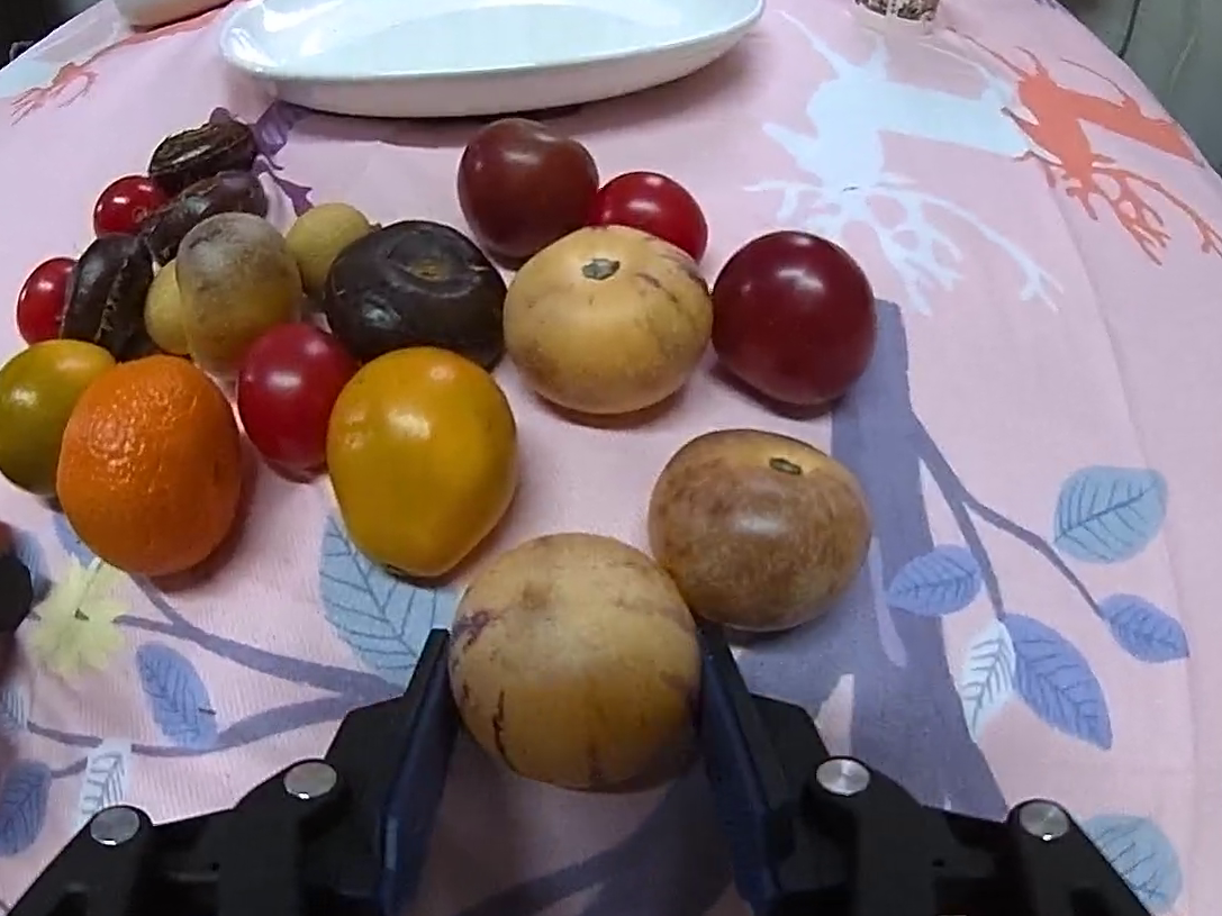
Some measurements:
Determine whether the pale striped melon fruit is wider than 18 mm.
yes
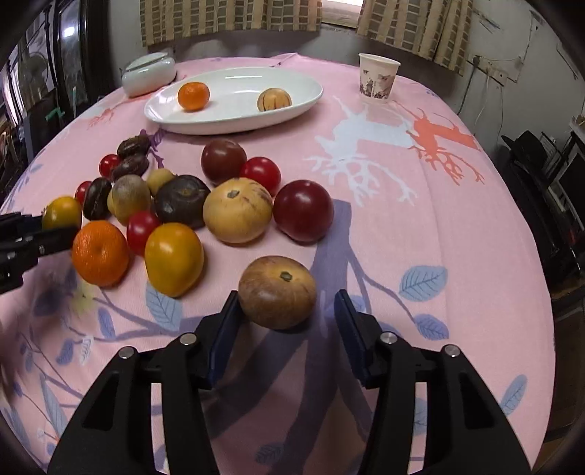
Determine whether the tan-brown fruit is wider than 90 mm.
no
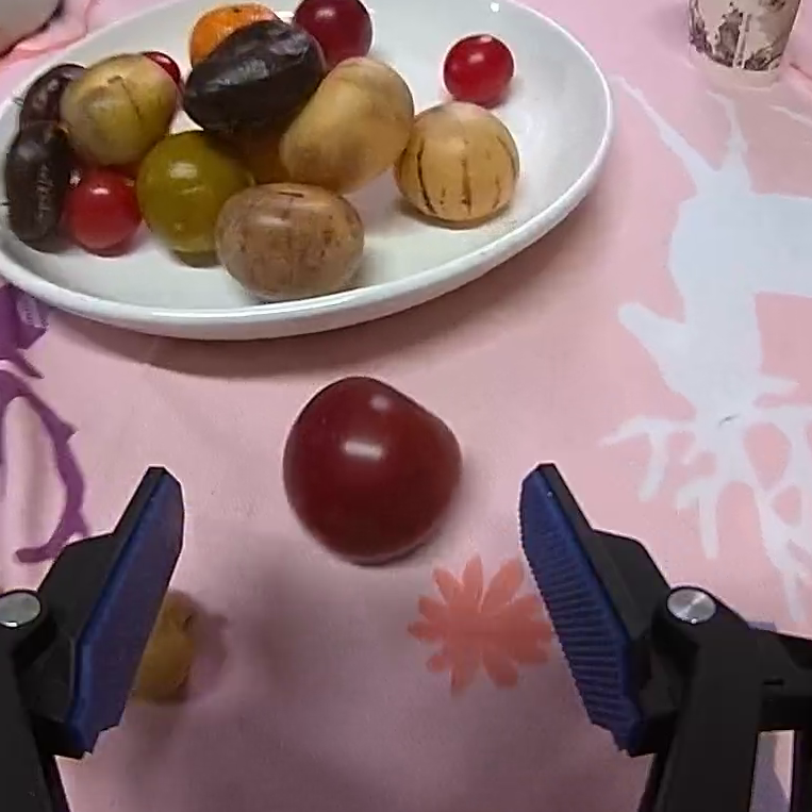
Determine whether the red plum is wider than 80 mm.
no
